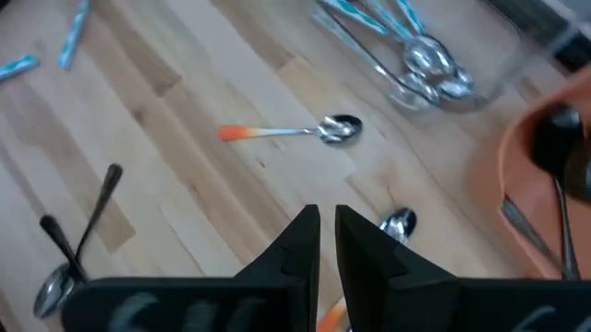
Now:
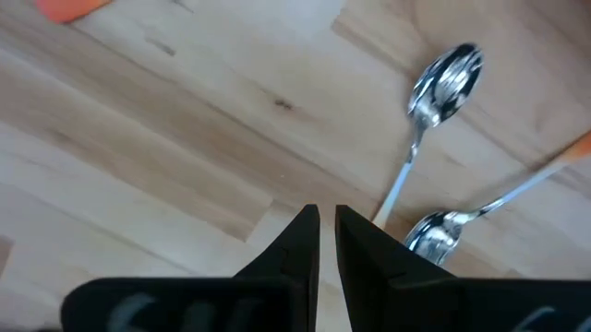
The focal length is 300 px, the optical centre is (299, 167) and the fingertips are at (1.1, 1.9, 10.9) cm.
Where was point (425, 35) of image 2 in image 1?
[392, 196]
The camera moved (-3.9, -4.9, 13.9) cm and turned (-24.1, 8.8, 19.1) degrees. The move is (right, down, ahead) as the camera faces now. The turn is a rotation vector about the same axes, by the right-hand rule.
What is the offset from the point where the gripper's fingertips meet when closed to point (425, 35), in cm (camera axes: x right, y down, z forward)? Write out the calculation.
Match in image 1: (392, 196)
Lens distortion: small
With the camera's turn undone = (392, 196) rotated by (24.1, -8.8, -19.1) degrees = (331, 43)
Parallax in x = 331 - 425 = -94 px
Pixels from centre = 331 - 299 = 32 px
Depth = (focal length * move right - pixels from centre * move ahead) / parallax = (300 * (-3.9) - 32 * 13.9) / (-94) = (-1170 - 444.8) / (-94) = -1614.8 / (-94) = 17.2 cm
Right of the camera ≈ 7.3 cm
Down from the camera ≈ -7.7 cm
From the fingertips = (right, down, depth) - fingertips = (7.3, -7.7, 17.2) - (1.1, 1.9, 10.9) = (6.2, -9.6, 6.3) cm
Is that point where the fingertips would close? no
